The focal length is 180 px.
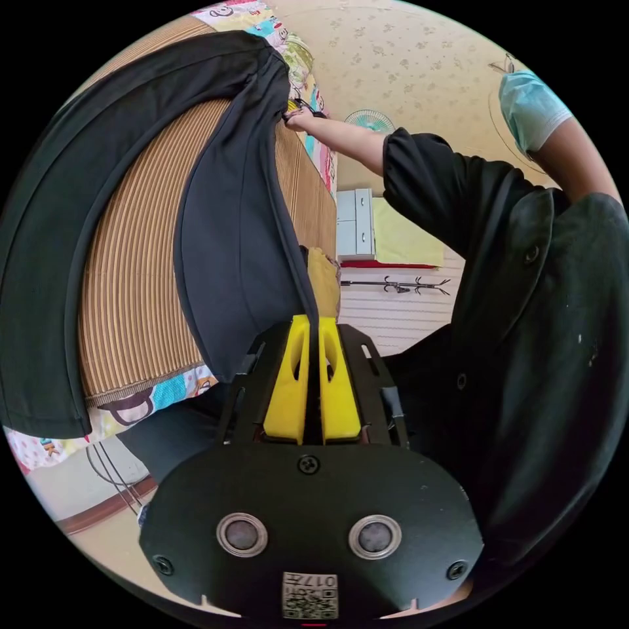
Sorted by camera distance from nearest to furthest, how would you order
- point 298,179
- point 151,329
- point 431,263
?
point 151,329, point 298,179, point 431,263

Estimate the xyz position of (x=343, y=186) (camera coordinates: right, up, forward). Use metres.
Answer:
(0.314, 1.610, 1.860)

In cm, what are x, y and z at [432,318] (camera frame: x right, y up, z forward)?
(155.0, 2.4, 219.9)

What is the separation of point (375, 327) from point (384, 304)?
13.64 inches

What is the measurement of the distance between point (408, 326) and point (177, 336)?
2.549 m

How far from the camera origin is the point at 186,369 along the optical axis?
23.6cm

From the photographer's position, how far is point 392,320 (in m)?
2.371

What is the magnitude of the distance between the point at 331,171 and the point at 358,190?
3.557 feet

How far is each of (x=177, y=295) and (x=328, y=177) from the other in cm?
117.2

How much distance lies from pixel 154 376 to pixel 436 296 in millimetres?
2682

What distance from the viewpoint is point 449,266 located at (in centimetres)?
202.4

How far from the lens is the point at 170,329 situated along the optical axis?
0.693 ft

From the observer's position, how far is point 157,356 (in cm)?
18.8

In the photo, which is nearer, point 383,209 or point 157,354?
point 157,354

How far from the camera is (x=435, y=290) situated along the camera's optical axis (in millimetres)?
2122

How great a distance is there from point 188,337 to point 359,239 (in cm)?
207.2

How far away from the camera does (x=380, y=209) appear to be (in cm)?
195.6

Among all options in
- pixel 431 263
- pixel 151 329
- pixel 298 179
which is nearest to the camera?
pixel 151 329

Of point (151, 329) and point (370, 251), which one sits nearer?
point (151, 329)

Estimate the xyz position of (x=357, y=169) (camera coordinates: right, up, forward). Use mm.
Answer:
(428, 1593, 1531)

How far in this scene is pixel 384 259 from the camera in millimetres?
2051

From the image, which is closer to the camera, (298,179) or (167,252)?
(167,252)

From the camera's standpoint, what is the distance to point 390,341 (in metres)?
2.427
